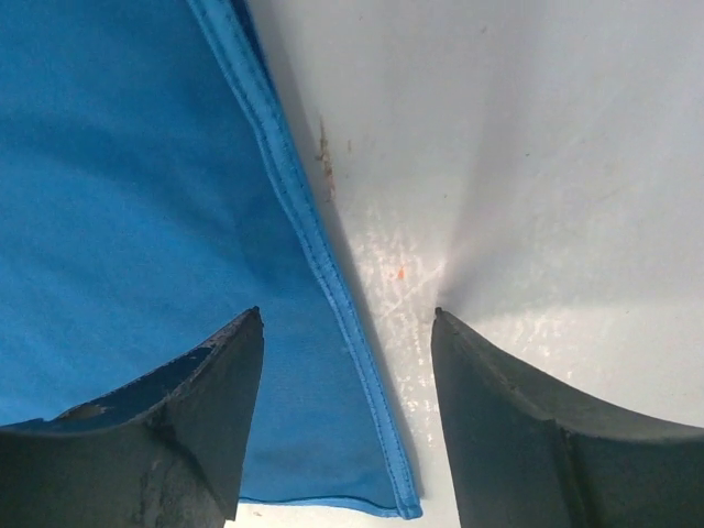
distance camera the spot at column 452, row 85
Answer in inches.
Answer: Measured from the camera, the spot at column 452, row 85 is 4.3in away.
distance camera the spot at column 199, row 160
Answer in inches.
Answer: Measured from the camera, the spot at column 199, row 160 is 5.3in away.
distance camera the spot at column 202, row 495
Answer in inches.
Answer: Measured from the camera, the spot at column 202, row 495 is 3.5in away.
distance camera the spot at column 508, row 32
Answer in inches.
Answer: Measured from the camera, the spot at column 508, row 32 is 4.0in away.
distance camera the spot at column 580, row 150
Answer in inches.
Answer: Measured from the camera, the spot at column 580, row 150 is 4.4in away.
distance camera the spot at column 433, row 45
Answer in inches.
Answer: Measured from the camera, the spot at column 433, row 45 is 4.2in away.
